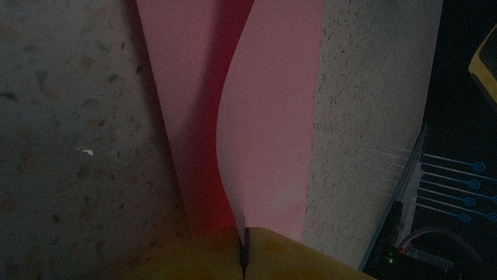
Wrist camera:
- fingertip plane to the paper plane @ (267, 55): 0.037 meters.
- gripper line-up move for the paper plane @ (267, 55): 0.006 meters to the right; 0.041 meters up.
